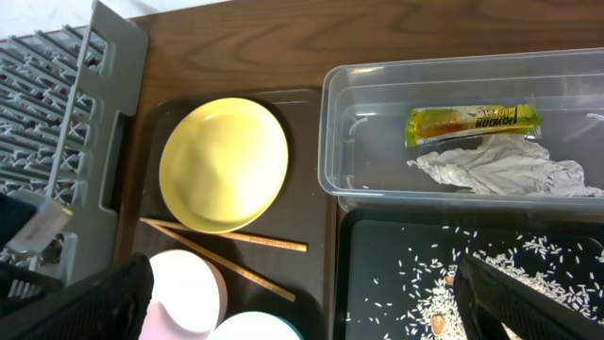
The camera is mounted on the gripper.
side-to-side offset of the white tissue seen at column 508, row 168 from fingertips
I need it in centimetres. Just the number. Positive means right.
+22.0
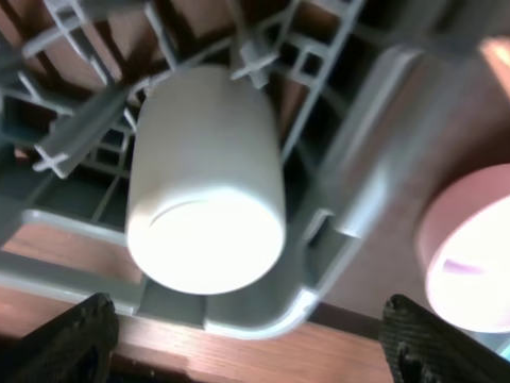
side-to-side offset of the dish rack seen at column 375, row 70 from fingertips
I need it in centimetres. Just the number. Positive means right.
+5.1
